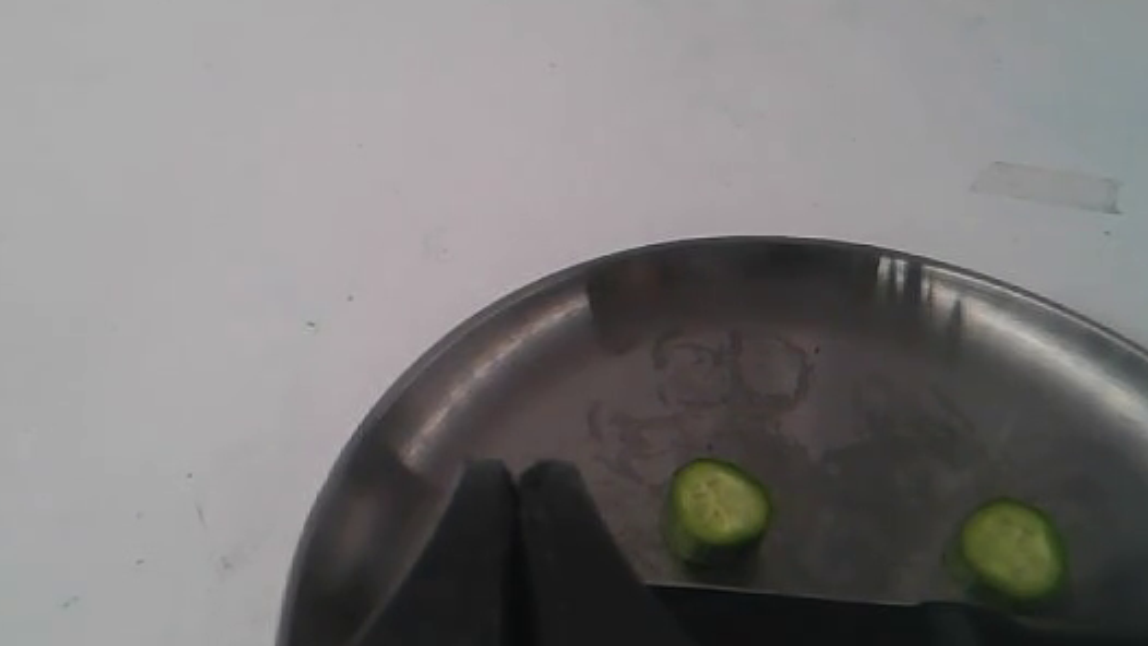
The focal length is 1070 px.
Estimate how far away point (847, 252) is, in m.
0.337
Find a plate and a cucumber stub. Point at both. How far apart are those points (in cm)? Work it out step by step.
Plate: at (895, 389), depth: about 30.1 cm
Cucumber stub: at (716, 503), depth: about 26.3 cm
Difference across the image: about 6.2 cm
Depth difference = 30.1 - 26.3 = 3.8 cm
Straight-line distance = sqrt(difference across the image^2 + depth difference^2) = sqrt(6.2^2 + 3.8^2) = 7.3 cm
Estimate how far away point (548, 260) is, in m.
0.339
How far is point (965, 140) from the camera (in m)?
0.396
